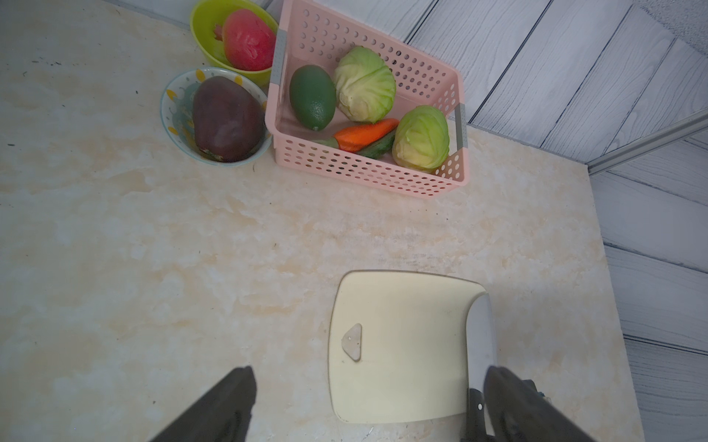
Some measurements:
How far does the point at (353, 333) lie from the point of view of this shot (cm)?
34.3

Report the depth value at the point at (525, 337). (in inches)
18.1

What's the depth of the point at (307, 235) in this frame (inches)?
13.8

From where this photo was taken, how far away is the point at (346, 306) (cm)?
34.7

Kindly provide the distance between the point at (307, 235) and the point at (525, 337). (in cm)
43.7

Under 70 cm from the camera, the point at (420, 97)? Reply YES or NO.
YES

